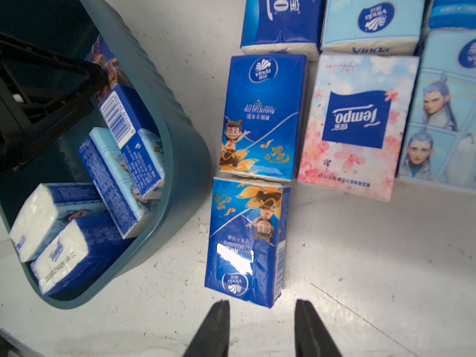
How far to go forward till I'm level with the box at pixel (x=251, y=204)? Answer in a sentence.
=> Along the gripper's pointing direction, the box at pixel (x=251, y=204) lies ahead of the fingertips by 6.7cm.
